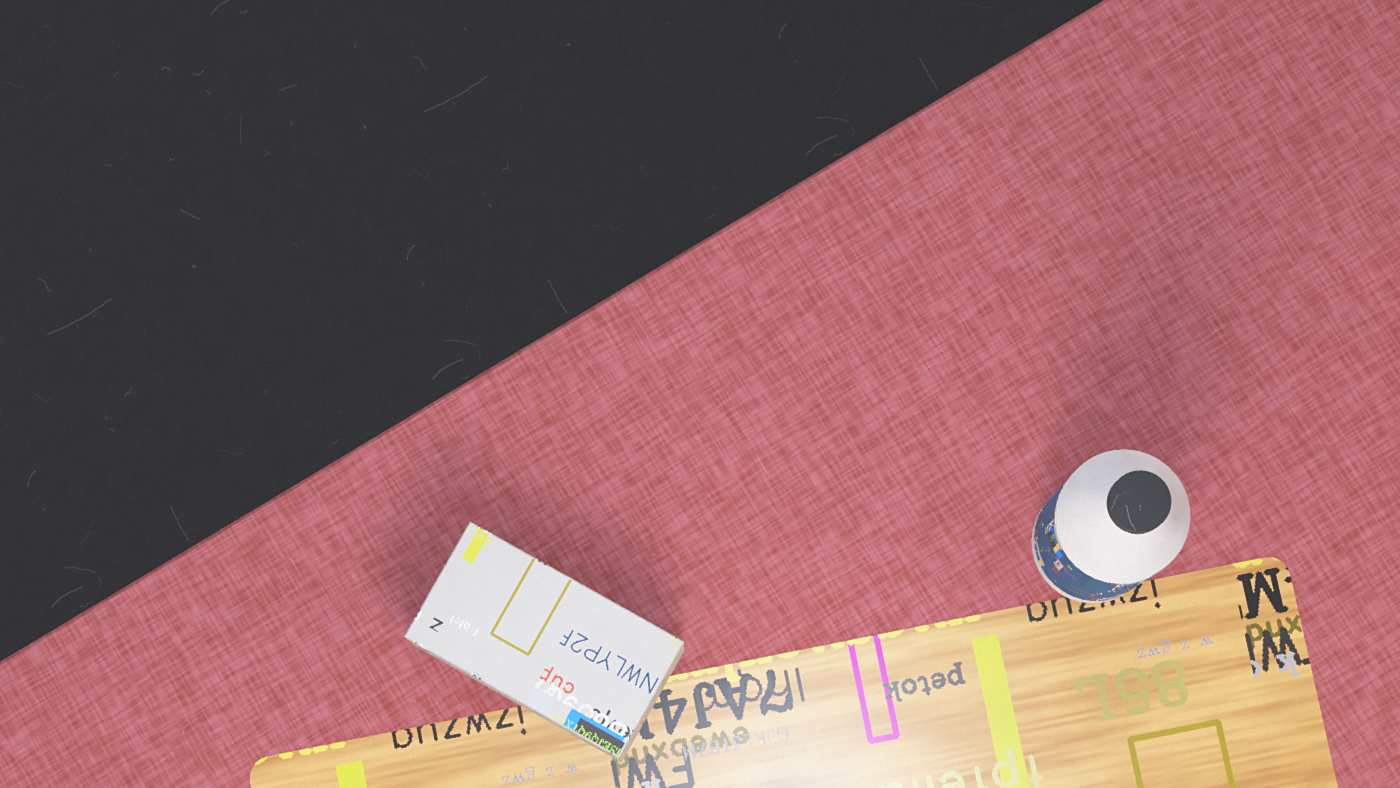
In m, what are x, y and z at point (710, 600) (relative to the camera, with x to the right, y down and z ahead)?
(0.006, 0.112, 1.875)

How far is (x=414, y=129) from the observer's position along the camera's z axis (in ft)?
9.450

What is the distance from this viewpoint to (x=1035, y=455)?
1.886m

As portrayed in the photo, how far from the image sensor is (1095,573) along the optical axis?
1735 millimetres

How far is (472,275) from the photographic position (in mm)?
2863

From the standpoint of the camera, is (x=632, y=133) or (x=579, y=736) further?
(x=632, y=133)

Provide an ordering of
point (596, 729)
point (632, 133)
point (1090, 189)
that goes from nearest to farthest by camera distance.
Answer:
1. point (596, 729)
2. point (1090, 189)
3. point (632, 133)

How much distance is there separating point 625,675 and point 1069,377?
30.3cm

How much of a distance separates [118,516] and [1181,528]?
52.02 inches

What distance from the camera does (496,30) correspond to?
289.2 centimetres

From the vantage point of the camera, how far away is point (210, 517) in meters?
2.835

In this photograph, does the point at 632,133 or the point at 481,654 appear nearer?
the point at 481,654

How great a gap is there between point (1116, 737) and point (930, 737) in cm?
10.0

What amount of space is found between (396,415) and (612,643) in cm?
107.5

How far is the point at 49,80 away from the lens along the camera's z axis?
2.886 m

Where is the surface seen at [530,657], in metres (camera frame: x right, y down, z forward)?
(-0.088, 0.137, 1.796)

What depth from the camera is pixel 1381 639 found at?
1.872m

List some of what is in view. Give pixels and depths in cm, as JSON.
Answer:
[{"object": "bottle", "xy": [1111, 526], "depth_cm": 169.8}]
